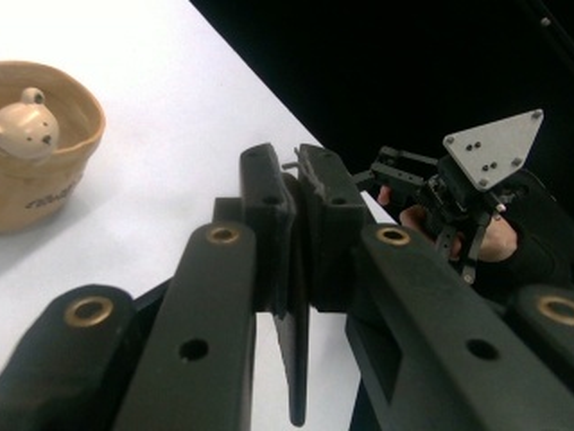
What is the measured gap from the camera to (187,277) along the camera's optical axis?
0.068 meters

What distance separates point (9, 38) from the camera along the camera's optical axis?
31.4 centimetres

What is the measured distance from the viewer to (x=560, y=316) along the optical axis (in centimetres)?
6.4

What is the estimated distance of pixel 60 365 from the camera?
50 mm

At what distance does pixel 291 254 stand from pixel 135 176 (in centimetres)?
27.2

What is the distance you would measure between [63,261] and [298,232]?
217mm

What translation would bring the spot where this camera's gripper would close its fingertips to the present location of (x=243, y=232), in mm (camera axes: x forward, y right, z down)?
(-25, -7, 8)

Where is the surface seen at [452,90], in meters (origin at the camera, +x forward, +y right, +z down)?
(1.088, 0.449, -0.339)

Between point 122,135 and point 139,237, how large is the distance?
0.106 meters

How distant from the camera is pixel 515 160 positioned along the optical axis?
0.309 meters

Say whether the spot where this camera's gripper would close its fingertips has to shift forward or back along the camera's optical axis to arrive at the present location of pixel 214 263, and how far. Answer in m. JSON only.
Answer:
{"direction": "back", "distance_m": 0.035}

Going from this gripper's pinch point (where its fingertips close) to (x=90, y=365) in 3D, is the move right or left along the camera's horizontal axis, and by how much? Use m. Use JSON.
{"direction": "left", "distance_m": 0.024}

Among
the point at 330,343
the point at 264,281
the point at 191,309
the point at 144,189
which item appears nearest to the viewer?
the point at 191,309

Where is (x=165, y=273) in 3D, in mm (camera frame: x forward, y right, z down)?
(300, -95, 46)

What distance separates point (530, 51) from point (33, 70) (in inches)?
45.13

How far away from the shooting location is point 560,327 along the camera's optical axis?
0.062 metres

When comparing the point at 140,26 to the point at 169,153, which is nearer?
the point at 169,153

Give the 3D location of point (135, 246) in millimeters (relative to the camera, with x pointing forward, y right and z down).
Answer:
(294, -118, 24)

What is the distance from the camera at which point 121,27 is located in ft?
1.398

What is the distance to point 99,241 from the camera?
276 mm

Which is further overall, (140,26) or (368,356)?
(140,26)

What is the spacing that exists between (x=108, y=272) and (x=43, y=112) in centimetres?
12.7

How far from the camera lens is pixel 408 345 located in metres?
0.063

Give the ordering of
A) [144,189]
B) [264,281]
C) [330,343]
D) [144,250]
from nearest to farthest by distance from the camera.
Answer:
1. [264,281]
2. [144,250]
3. [144,189]
4. [330,343]

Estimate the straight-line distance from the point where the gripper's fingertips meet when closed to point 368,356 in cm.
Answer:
4.7

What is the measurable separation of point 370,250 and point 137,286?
24.0 centimetres

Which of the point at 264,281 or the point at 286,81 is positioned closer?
the point at 264,281
